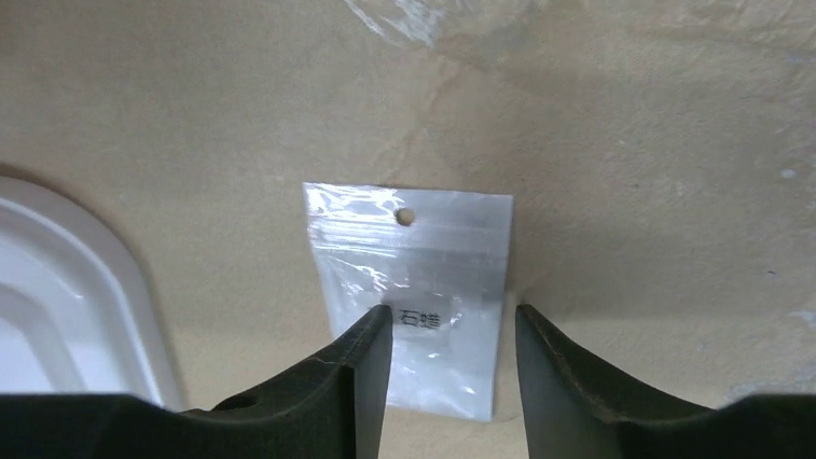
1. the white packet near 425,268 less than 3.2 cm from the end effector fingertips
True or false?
True
